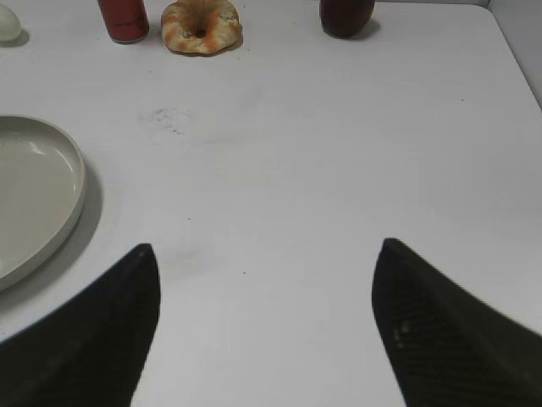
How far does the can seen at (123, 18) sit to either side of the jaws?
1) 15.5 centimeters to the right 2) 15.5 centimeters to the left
2

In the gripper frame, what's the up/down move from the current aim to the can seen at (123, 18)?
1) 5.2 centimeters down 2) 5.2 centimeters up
2

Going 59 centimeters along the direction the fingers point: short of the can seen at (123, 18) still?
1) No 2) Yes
1

